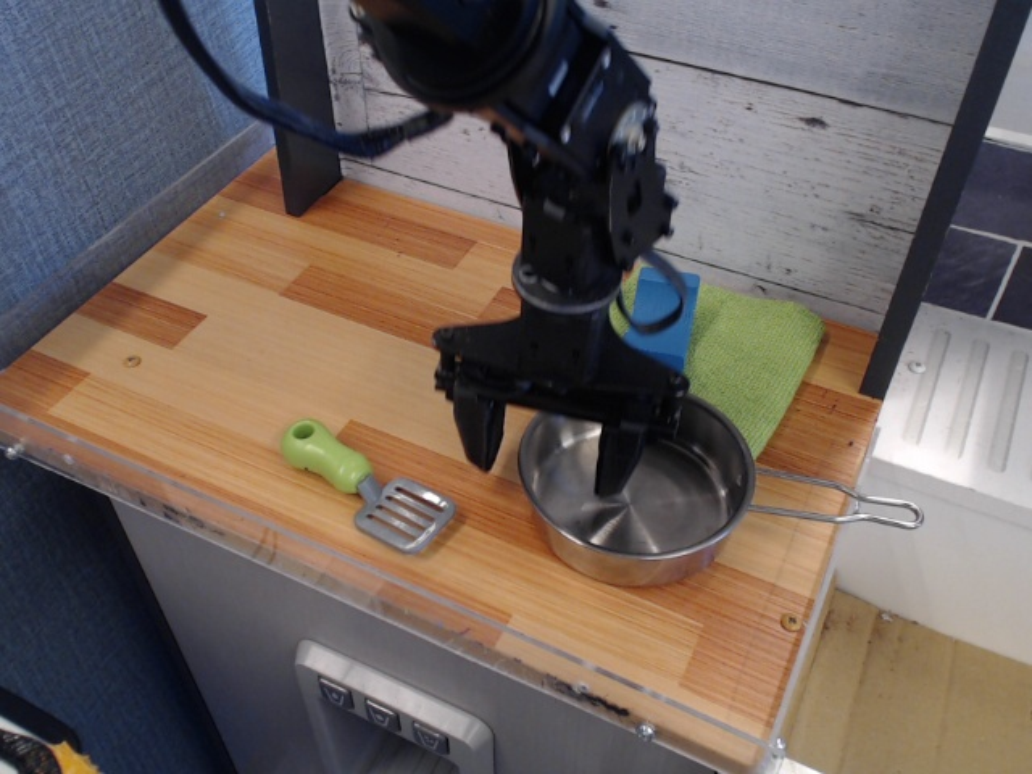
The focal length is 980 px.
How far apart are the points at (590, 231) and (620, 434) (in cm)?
9.7
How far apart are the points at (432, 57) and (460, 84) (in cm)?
0.9
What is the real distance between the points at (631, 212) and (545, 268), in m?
0.04
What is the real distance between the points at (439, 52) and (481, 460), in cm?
22.1
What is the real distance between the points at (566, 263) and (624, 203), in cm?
3.3
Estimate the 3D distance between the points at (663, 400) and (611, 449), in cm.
2.9
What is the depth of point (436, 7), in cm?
20.4
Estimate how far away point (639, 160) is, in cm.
30.6
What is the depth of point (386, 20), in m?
0.22
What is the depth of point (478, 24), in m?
0.22
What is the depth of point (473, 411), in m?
0.40
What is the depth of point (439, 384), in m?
0.41
